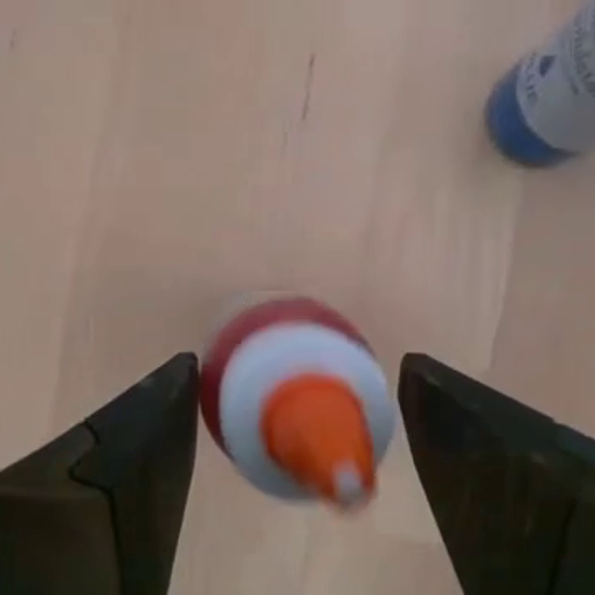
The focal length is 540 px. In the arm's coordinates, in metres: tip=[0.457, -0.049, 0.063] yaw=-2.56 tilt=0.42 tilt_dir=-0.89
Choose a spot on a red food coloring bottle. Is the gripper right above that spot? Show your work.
Red food coloring bottle: at (295, 405)
Going straight down, the gripper lands at: (291, 386)
Offset right in the picture ≈ -0.001 m
Offset up in the picture ≈ 0.001 m
Picture right, in the arm's axes = (cos(yaw), sin(yaw)) = (cos(-2.56), sin(-2.56)) = (-0.836, -0.549)
Picture up, in the arm's axes = (-sin(yaw), cos(yaw)) = (0.549, -0.836)
Move = offset right * picture right + offset up * picture up = -0.001 * (-0.836, -0.549) + 0.001 * (0.549, -0.836) = (0.001, 0.000) m
Goal = tip + move = (0.457, -0.049) + (0.001, 0.000) = (0.458, -0.049) m
Length of the move = sqrt(0.001^2 + 0.000^2) = 0.001 m
Lined up (within 0.02 m)? 0.001 < 0.02, so yes
